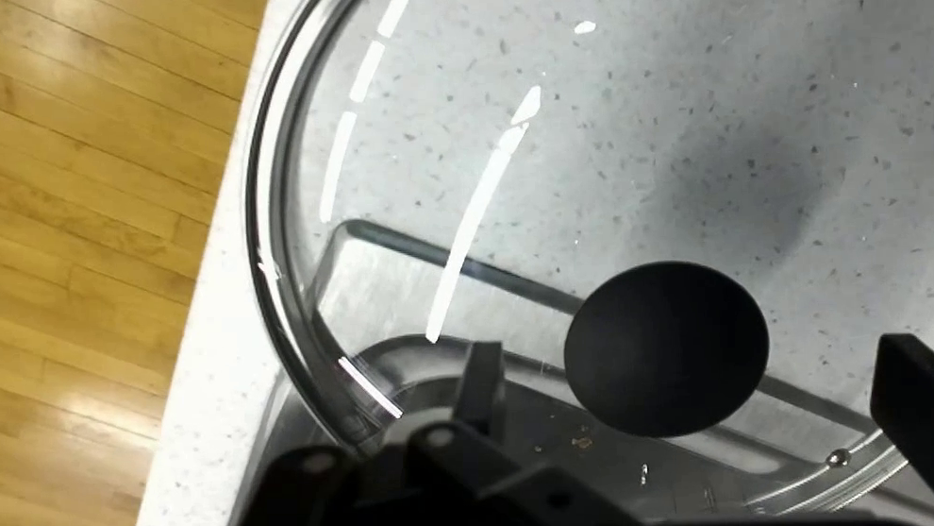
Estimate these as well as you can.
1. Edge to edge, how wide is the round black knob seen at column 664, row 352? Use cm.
Roughly 5.7 centimeters.
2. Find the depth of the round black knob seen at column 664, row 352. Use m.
0.194 meters or so.
